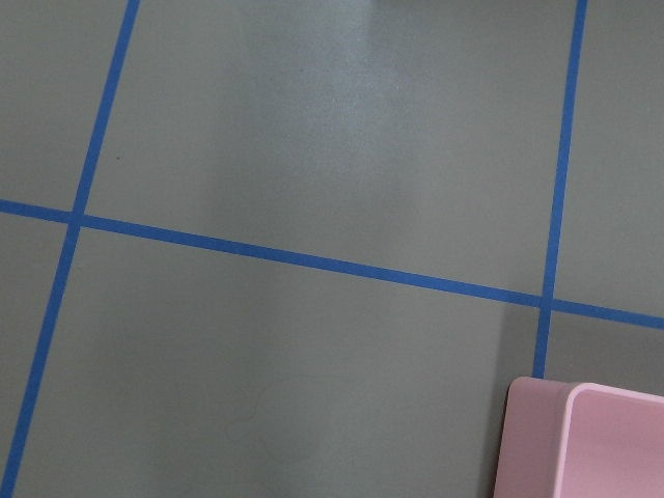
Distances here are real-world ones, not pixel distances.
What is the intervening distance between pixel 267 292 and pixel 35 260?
0.188m

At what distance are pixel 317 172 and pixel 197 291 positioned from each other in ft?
0.463

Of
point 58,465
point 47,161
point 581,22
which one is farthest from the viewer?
point 581,22

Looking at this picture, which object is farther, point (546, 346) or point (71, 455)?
point (546, 346)

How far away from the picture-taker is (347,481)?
38.4cm

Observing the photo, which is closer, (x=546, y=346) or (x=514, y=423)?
(x=514, y=423)

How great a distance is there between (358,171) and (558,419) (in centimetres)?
24.0

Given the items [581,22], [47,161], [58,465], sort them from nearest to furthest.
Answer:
[58,465], [47,161], [581,22]

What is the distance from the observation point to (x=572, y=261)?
0.418 meters

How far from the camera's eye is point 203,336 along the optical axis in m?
0.389

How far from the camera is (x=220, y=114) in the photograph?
411 mm

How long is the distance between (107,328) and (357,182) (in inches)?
9.34

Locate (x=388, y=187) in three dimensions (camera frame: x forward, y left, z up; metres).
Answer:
(0.414, -0.048, 0.052)

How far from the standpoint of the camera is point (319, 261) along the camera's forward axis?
15.85 inches

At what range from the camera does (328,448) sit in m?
0.386

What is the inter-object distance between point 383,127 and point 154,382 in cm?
28.6

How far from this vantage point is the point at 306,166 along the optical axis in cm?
41.1

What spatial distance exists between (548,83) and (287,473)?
0.407m

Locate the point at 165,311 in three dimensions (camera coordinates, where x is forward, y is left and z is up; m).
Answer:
(0.389, 0.136, -0.052)

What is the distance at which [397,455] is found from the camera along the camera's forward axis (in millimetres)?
389

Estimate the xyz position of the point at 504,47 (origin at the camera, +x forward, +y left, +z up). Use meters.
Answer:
(0.438, -0.157, 0.183)

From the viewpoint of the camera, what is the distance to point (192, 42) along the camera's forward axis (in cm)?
41.7

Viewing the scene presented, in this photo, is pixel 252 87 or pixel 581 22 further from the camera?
pixel 581 22
